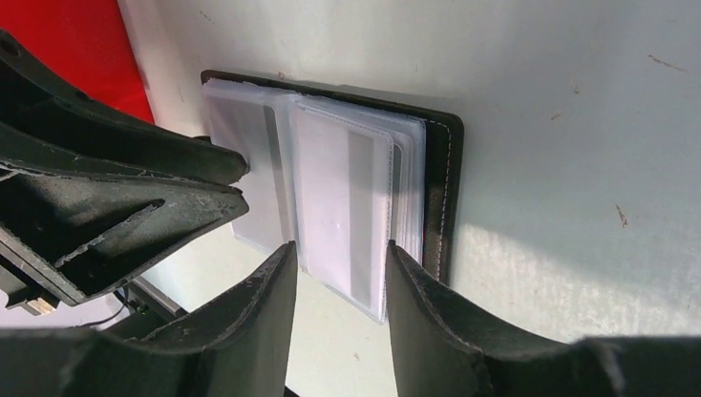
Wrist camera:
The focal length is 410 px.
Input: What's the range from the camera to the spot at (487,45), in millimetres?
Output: 122
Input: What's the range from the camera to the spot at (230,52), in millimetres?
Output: 208
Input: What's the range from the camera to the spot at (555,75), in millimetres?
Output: 113
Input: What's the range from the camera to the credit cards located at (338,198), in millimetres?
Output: 177
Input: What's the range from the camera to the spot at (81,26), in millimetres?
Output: 254
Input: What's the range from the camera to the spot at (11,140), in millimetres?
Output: 144
